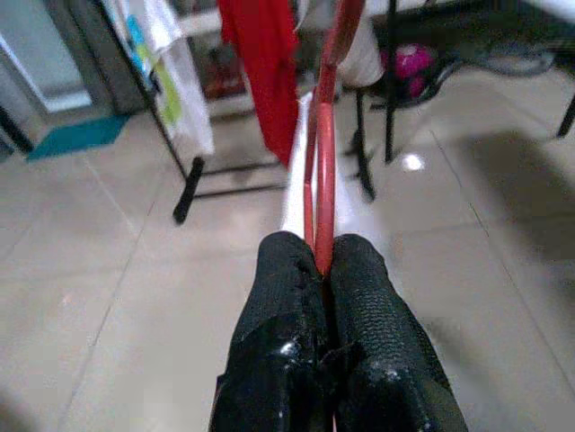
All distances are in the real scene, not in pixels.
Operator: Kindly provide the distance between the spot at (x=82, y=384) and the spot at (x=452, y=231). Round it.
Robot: 104 cm.
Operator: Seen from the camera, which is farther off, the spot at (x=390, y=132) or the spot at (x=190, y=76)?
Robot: The spot at (x=390, y=132).
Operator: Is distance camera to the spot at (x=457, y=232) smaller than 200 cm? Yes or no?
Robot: Yes.
